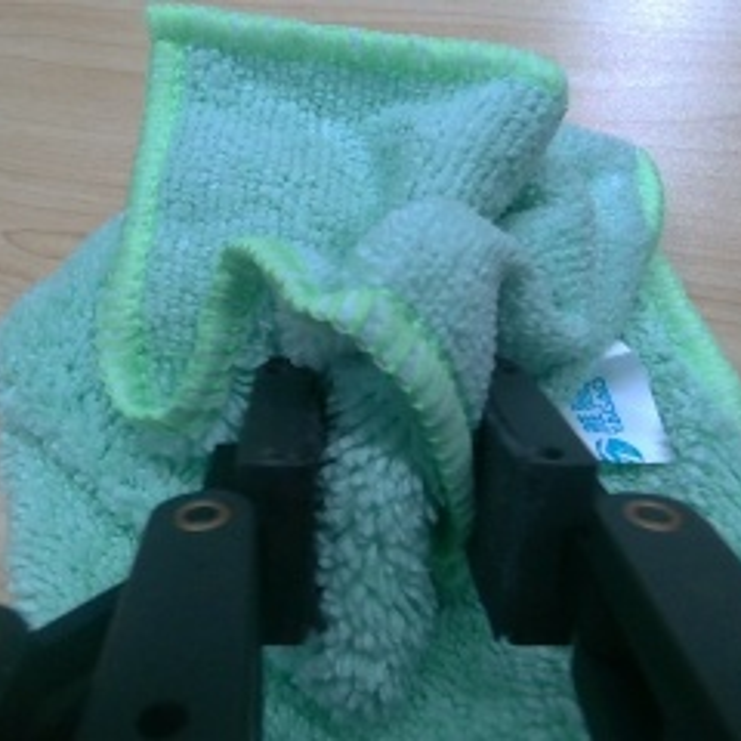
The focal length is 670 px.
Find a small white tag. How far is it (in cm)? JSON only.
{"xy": [609, 412], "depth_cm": 9.7}
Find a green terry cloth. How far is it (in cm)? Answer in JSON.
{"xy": [390, 233], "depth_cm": 7.9}
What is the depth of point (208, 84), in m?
0.117
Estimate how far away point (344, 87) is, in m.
0.111
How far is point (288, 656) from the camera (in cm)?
7.9
